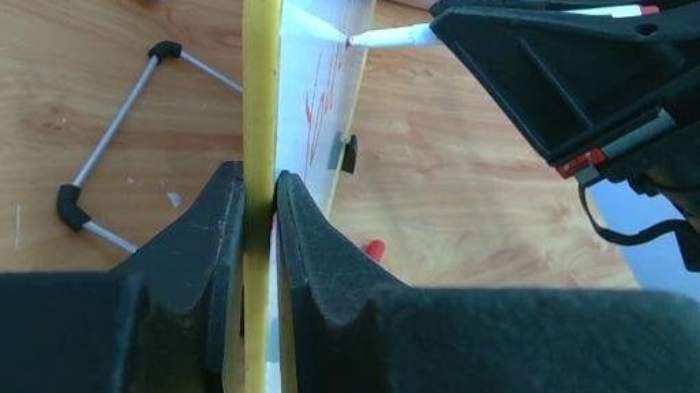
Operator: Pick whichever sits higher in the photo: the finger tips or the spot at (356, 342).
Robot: The finger tips
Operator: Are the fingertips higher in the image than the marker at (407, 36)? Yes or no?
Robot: No
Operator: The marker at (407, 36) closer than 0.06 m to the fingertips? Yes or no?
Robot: No
